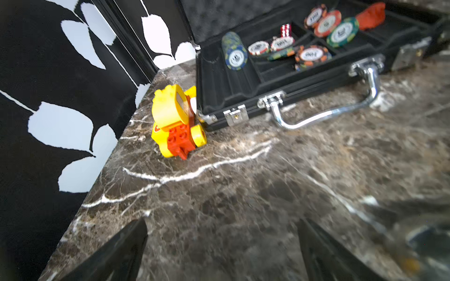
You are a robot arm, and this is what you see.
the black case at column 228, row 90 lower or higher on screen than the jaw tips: higher
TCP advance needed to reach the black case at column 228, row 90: 19 centimeters
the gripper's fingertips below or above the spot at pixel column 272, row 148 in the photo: below
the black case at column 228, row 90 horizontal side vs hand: right
